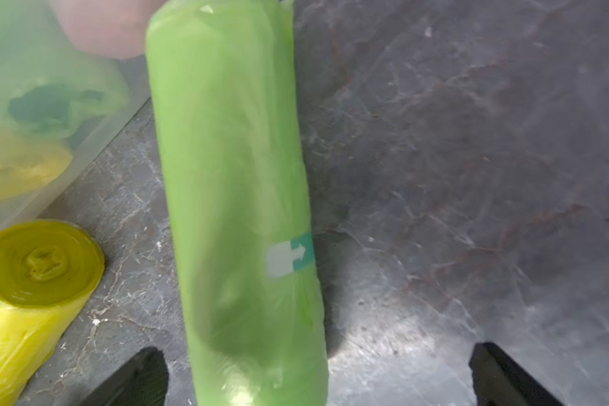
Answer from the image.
Starting a slow upward pan at the bottom of the picture, which would a viewer see before the other: the yellow roll located at (28, 284) or the green roll located at (220, 36)? Answer: The yellow roll.
Reading the picture like a line of English text, which of the green roll located at (220, 36) or the yellow roll located at (28, 284) would you reach first? Answer: The yellow roll.
Should the photographer's focus distance for the yellow roll located at (28, 284) be set nearer or farther compared with that for the green roll located at (220, 36)? Answer: Farther.
With fake shallow focus locked on the nearest part of the scene, which of the yellow roll located at (28, 284) or the green roll located at (220, 36) would look crisper? Answer: The green roll.
Sweeping your gaze from the left side of the picture, which of the yellow roll located at (28, 284) or the green roll located at (220, 36) would you notice earlier? Answer: The yellow roll.
